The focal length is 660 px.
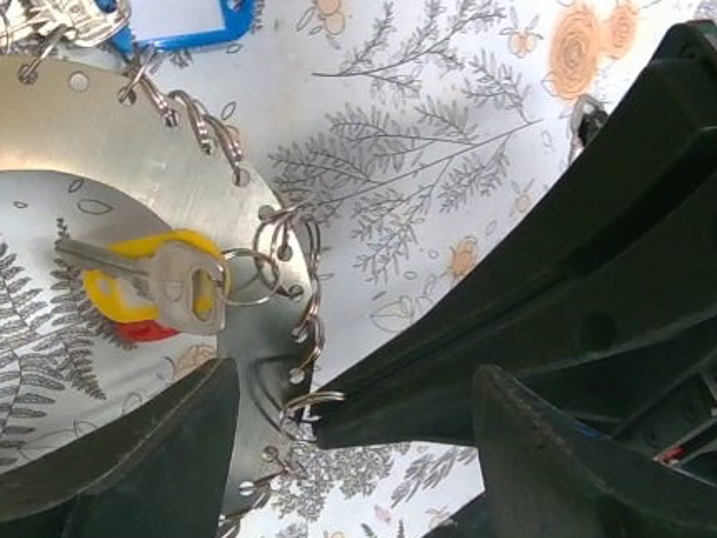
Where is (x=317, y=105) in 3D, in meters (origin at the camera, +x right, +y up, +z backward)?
(-0.015, 0.058, -0.237)

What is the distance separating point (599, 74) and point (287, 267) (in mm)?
241

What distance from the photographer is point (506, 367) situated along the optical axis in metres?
0.148

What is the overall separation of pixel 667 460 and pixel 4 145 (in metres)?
0.185

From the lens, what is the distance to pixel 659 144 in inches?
5.10

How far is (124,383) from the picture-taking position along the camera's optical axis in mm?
214

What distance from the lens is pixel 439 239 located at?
0.296m

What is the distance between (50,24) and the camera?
0.576ft

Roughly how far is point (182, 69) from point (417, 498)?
0.241m

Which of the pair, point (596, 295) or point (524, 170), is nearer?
point (596, 295)

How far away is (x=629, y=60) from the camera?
1.180ft

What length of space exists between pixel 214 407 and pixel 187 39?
0.123 m

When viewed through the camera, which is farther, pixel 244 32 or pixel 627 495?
pixel 244 32

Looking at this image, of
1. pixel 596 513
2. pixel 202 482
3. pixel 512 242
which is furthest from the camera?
pixel 512 242

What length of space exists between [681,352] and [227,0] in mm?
163

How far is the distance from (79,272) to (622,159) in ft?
0.501

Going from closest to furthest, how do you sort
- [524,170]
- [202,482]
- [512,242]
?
[202,482]
[512,242]
[524,170]

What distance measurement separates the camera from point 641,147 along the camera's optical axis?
133 millimetres

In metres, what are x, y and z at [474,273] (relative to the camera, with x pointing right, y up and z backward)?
(0.028, -0.001, -0.160)

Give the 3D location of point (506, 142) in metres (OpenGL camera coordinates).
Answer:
(0.069, 0.059, -0.309)

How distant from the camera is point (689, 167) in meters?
0.129

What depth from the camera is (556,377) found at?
0.160 m

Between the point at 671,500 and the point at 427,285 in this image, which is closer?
the point at 671,500
